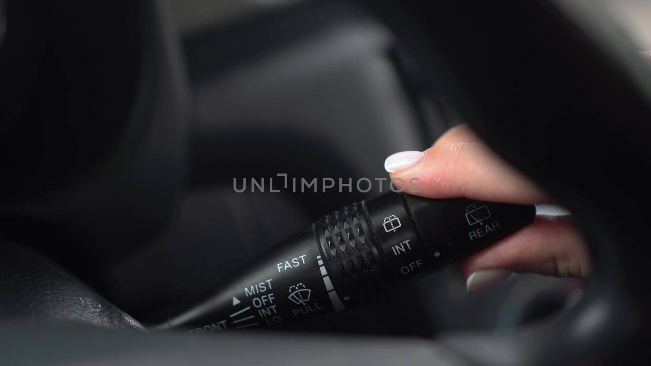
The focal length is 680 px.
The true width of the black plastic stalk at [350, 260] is 26 mm.
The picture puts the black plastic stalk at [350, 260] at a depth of 186 mm.
